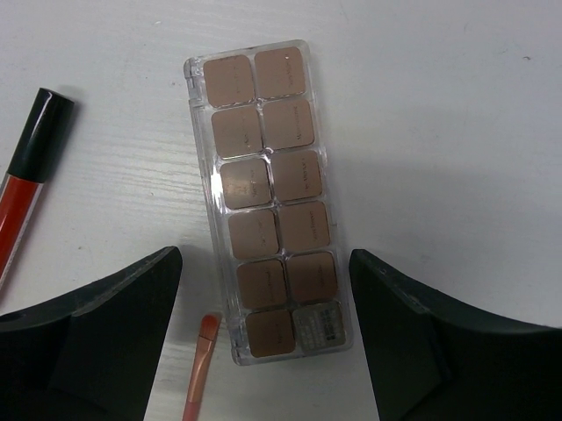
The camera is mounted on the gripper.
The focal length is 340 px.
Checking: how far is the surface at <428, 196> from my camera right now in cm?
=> 14.7
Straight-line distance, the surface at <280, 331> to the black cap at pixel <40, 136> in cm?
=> 12.8
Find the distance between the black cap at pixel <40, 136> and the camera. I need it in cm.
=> 14.0
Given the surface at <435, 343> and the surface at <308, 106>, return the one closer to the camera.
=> surface at <435, 343>
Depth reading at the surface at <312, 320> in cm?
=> 14.2
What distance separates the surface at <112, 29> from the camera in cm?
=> 14.6
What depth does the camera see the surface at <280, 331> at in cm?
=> 14.2
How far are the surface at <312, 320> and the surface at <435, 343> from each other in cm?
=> 7.6
